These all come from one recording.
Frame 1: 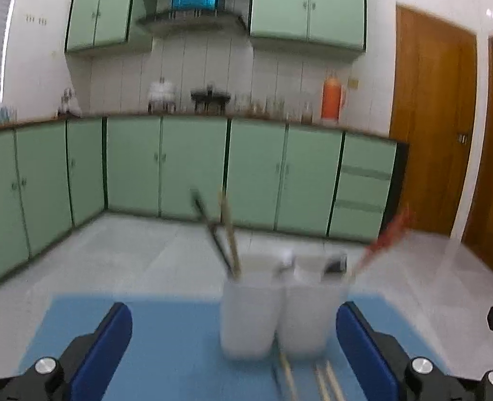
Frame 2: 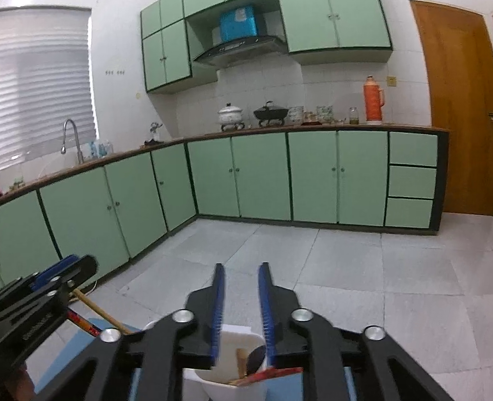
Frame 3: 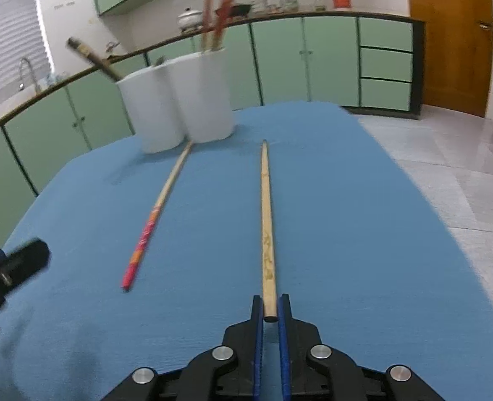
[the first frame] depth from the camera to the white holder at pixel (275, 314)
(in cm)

~31.0 cm

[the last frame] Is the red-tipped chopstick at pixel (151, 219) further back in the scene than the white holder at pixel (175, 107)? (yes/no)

no

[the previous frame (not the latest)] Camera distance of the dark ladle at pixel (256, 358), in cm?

~20.9 cm

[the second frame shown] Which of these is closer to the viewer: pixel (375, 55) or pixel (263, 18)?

pixel (375, 55)

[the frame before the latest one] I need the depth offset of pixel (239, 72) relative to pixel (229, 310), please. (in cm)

~110.4 cm

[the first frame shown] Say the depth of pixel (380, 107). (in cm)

~219.3 cm

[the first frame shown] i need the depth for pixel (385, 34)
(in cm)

~201.1 cm

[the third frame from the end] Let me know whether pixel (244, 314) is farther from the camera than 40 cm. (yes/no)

no

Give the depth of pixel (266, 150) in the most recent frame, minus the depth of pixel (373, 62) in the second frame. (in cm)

-134.5 cm

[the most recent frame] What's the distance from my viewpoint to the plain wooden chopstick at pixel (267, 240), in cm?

~16.5 cm

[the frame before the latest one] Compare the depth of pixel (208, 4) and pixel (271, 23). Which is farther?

pixel (271, 23)

